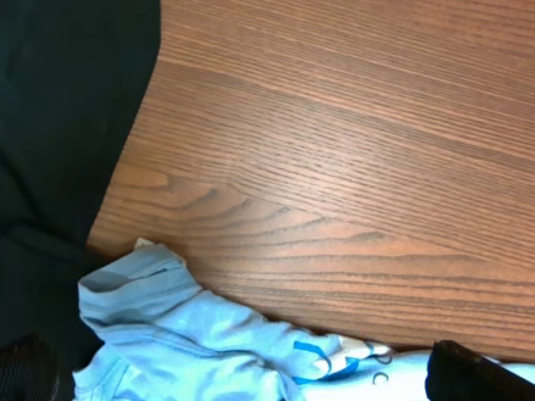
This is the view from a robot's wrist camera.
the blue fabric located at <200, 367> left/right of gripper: left
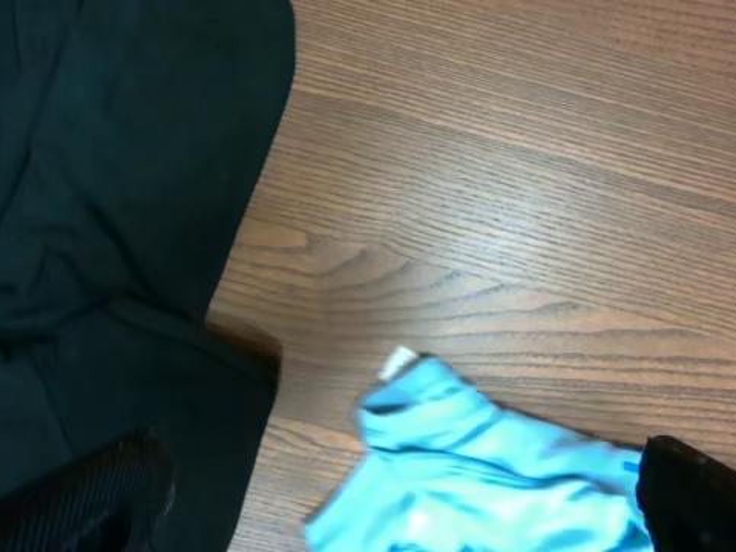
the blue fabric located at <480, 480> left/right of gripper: right
